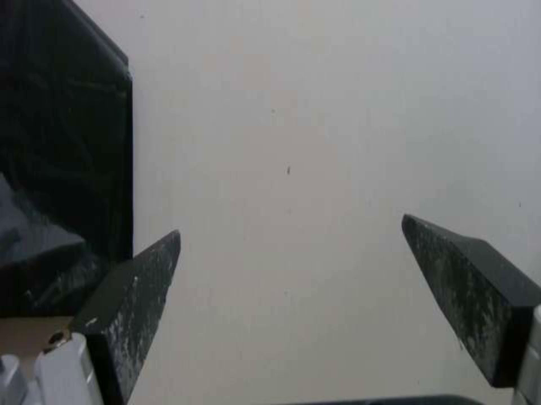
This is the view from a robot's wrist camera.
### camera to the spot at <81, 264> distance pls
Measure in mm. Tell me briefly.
It's about 366mm away.

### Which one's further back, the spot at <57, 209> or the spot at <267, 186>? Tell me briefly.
The spot at <267, 186>, by depth.

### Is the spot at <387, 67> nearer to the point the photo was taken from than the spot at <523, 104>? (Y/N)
Y.

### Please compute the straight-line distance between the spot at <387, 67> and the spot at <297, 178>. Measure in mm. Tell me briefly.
Straight line: 248mm.

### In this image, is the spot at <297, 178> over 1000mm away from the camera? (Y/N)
N.

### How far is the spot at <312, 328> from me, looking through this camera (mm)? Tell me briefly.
Close to 508mm.

